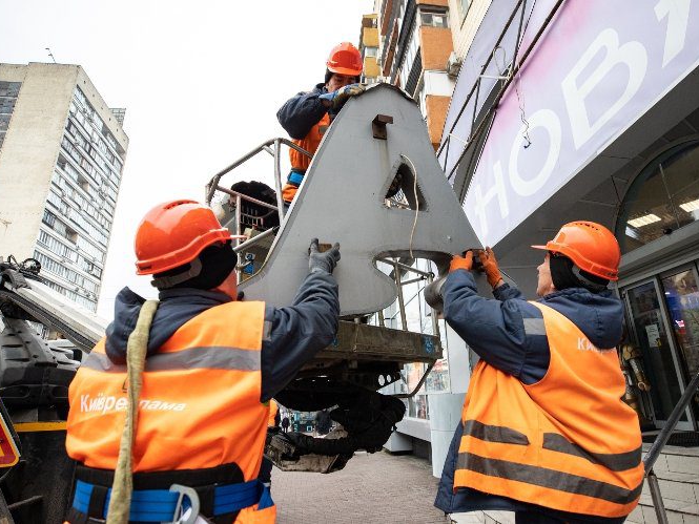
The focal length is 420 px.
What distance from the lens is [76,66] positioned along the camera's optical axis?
58.1 meters

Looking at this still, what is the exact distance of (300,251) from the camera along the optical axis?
2.16 meters

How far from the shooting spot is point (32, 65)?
59047 millimetres

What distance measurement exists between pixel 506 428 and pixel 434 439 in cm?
717

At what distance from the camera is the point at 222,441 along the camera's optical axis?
1.46 meters

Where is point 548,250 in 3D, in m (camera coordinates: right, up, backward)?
(1.07, 0.06, -2.20)

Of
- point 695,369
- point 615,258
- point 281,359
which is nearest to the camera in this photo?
point 281,359

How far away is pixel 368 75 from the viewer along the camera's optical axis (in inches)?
951

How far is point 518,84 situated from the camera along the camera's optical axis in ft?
15.8

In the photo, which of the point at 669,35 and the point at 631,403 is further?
the point at 631,403

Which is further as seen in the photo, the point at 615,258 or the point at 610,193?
the point at 610,193

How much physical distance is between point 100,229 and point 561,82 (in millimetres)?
76236

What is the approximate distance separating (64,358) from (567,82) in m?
5.86

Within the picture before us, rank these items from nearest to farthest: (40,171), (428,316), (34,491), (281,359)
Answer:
(281,359)
(34,491)
(428,316)
(40,171)

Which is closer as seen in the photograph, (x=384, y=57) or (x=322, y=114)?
(x=322, y=114)

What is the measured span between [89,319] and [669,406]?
798cm

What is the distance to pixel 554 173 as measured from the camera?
13.2 feet

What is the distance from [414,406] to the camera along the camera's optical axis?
12.0 meters

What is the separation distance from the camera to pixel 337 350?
2.04 metres

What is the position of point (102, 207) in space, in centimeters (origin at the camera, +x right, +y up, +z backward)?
(-3923, 873, -6953)

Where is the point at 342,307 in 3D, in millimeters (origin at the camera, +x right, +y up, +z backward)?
(-33, -232, -2164)

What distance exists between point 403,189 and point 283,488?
953cm

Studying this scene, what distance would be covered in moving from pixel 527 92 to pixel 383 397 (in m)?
3.67
